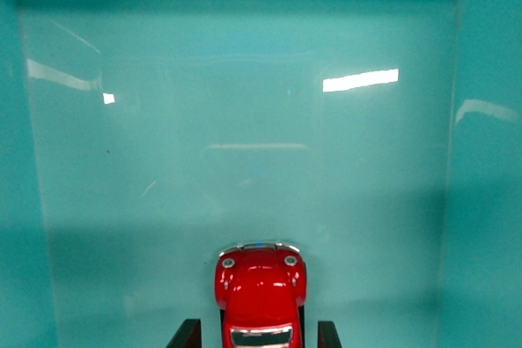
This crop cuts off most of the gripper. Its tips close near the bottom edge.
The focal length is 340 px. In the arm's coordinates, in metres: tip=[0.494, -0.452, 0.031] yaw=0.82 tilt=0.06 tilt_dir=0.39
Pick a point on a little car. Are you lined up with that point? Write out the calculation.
Little car: at (261, 277)
Going straight down, the gripper lands at: (261, 336)
Offset right in the picture: about 0.001 m
Offset up in the picture: about 0.028 m
Picture right, in the arm's axes = (cos(yaw), sin(yaw)) = (cos(0.82), sin(0.82)) = (0.682, 0.731)
Picture up, in the arm's axes = (-sin(yaw), cos(yaw)) = (-0.731, 0.682)
Move = offset right * picture right + offset up * picture up = 0.001 * (0.682, 0.731) + 0.028 * (-0.731, 0.682) = (-0.020, 0.020) m
New position = tip + move = (0.494, -0.452) + (-0.020, 0.020) = (0.474, -0.432) m
Distance to move = sqrt((-0.020)^2 + 0.020^2) = 0.028 m
Lined up (within 0.02 m)? 0.028 >= 0.02, so no
